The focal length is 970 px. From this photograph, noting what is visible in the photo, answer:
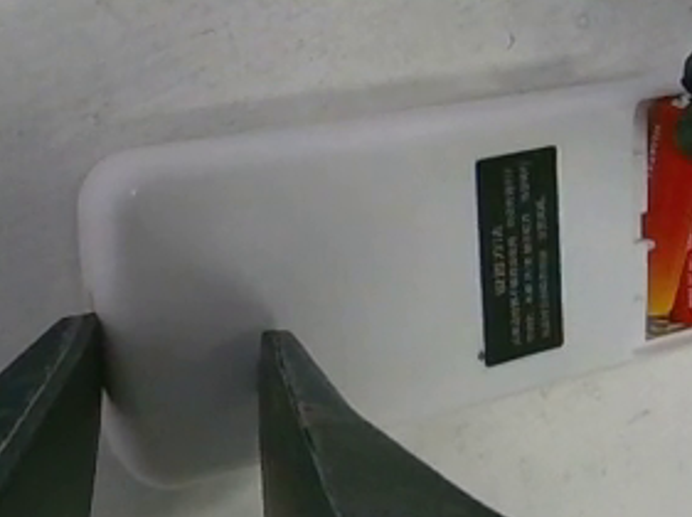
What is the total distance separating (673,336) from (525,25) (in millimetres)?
67

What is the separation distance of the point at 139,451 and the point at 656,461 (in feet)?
0.412

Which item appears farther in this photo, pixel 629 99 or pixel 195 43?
pixel 629 99

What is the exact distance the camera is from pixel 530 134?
171 millimetres

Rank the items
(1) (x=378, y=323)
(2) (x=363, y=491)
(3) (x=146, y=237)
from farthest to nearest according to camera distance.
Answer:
(1) (x=378, y=323) → (3) (x=146, y=237) → (2) (x=363, y=491)

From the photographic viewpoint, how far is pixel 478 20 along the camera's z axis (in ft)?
0.598

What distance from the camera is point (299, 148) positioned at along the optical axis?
152mm

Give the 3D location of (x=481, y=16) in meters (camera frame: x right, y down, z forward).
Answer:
(0.024, -0.045, 0.182)

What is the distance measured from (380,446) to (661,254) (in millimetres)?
110

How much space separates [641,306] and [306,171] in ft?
0.249

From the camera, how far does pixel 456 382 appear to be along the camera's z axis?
0.567 feet

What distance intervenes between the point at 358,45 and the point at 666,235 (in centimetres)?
6.9

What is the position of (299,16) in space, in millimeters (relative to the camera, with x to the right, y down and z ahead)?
(-8, -42, 166)

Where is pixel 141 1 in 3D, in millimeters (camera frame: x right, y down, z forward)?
(-33, -42, 152)

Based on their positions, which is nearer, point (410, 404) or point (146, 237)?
point (146, 237)

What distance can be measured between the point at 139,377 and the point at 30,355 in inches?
0.98

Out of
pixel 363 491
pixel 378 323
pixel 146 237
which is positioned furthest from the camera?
pixel 378 323

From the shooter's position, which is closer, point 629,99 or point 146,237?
point 146,237

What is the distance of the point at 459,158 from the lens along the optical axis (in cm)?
16.5

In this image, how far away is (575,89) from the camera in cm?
17.8

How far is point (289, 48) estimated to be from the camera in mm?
166

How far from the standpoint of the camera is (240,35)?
6.34 inches

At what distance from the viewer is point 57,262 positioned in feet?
0.503
